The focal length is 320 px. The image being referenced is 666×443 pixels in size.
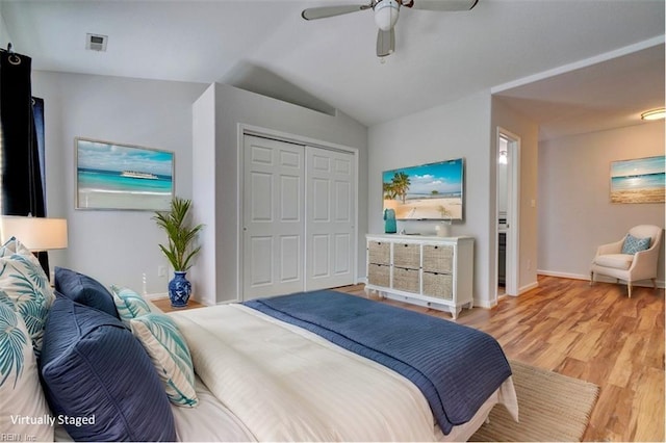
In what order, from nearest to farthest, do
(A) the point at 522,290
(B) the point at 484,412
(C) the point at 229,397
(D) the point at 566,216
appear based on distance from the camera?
(C) the point at 229,397, (B) the point at 484,412, (A) the point at 522,290, (D) the point at 566,216

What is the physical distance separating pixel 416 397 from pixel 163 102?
415 cm

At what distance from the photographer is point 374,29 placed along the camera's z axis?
3.01 m

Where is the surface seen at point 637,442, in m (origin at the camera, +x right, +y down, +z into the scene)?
(1.42, 1.03, 1.47)

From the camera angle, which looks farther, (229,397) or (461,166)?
(461,166)

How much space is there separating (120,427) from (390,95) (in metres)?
4.16

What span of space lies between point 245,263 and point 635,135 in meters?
5.98

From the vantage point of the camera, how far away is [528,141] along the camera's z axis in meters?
4.49

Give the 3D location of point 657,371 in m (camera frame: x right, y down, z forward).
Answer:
(2.17, 1.01, 2.11)

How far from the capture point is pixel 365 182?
16.6ft

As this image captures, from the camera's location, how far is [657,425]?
5.15ft

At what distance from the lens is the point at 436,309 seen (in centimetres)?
366

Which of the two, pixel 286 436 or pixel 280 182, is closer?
pixel 286 436

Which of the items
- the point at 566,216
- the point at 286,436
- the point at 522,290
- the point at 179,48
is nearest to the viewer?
the point at 286,436

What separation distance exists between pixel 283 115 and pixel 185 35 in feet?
4.69

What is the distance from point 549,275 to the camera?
563cm

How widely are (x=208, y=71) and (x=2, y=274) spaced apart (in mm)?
3403

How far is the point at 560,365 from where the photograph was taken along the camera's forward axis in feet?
7.25

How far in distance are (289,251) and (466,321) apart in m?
2.24

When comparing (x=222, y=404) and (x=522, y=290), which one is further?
(x=522, y=290)

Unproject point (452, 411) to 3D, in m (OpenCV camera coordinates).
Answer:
(0.41, 0.66, 1.09)

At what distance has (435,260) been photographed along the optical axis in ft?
11.6

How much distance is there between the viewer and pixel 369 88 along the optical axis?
4.02 metres
